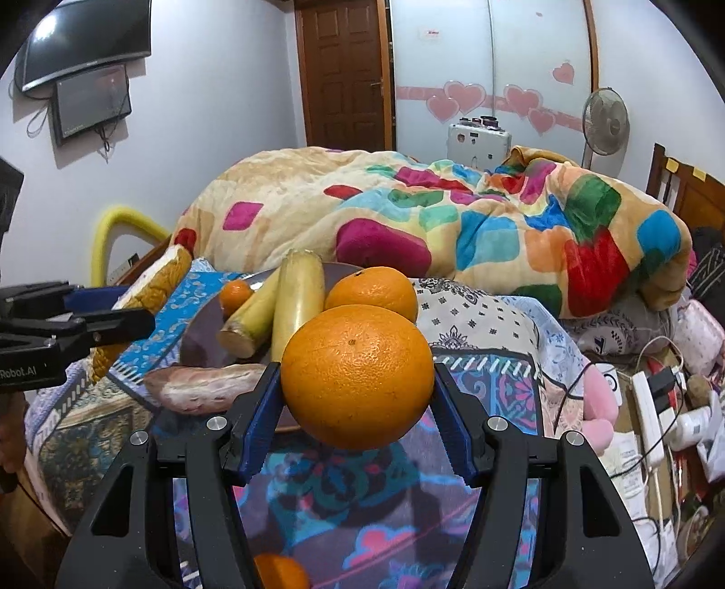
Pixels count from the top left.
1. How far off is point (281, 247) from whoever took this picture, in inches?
Roughly 19.4 in.
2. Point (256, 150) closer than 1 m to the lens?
Nope.
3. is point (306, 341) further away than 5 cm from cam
Yep.
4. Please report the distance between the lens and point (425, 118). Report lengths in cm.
Roughly 157.3 cm.
